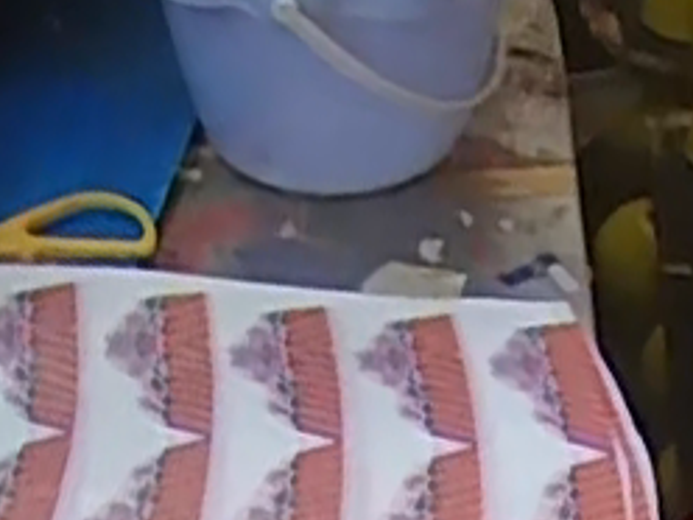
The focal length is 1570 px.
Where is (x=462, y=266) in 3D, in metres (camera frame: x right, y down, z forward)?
(0.042, 0.002, 0.564)

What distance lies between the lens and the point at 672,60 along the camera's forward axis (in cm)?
133.1

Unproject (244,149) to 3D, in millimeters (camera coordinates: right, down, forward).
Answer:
(-39, -42, 597)

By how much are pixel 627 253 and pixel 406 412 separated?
786 mm

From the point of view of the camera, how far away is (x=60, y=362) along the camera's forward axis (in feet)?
1.71

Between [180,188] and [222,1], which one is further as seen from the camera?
[180,188]

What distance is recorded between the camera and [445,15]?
0.52 meters

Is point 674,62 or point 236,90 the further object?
point 674,62

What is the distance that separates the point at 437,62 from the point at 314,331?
101 millimetres

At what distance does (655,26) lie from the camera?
131.6cm

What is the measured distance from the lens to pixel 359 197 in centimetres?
59.9

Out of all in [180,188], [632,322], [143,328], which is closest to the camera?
[143,328]

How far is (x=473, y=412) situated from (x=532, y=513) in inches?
1.81

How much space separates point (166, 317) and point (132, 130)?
13.0cm

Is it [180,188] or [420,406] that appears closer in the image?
[420,406]

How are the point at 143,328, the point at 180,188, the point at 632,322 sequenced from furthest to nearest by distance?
the point at 632,322 → the point at 180,188 → the point at 143,328

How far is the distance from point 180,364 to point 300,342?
41 mm

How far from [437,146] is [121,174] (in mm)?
124

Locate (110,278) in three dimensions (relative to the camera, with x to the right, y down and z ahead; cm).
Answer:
(-8.1, 0.6, 54.3)

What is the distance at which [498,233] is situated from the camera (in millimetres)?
584

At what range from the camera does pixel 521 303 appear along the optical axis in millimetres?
552

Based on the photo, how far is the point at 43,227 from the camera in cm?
55.7

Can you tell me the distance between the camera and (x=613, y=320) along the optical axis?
1264mm
